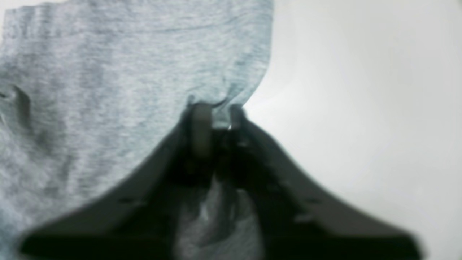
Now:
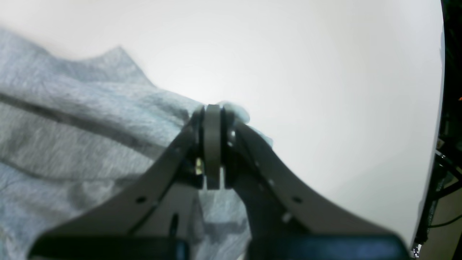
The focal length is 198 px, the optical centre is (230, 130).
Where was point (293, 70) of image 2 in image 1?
[393, 137]
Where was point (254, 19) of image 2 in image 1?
[302, 34]
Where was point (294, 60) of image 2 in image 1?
[398, 114]
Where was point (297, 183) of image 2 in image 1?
on the gripper
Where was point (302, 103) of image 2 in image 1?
[412, 208]
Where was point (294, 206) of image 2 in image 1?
on the gripper
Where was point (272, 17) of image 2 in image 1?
[345, 22]
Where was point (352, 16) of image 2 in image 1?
out of view
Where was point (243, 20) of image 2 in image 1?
[277, 41]
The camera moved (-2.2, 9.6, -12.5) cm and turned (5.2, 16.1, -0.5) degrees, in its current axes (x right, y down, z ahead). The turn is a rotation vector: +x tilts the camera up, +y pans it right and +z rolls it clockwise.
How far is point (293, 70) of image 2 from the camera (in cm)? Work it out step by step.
Same point in image 1: (393, 137)
Lens distortion: small
With the camera's turn undone = (393, 137) rotated by (-5.2, -16.1, 0.5) degrees = (316, 154)
Parallax in y = 154 − 70 = 84 px
Pixels from centre = 154 − 130 = 24 px
Depth = (focal length × move down − pixels from centre × move ahead) ÷ parallax = (198 × 9.6 − 24 × (-12.5)) ÷ 84 = (1900.8 − (-300)) ÷ 84 = 2200.8 ÷ 84 = 26.2 cm
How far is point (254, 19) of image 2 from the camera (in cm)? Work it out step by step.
Same point in image 1: (302, 34)
Lens distortion: small
With the camera's turn undone = (302, 34) rotated by (-5.2, -16.1, 0.5) degrees = (243, 60)
Parallax in y = 60 − 19 = 41 px
Pixels from centre = 60 − 130 = -70 px
Depth = (focal length × move down − pixels from centre × move ahead) ÷ parallax = (198 × 9.6 − (-70) × (-12.5)) ÷ 41 = (1900.8 − 875) ÷ 41 = 1025.8 ÷ 41 = 25.0 cm
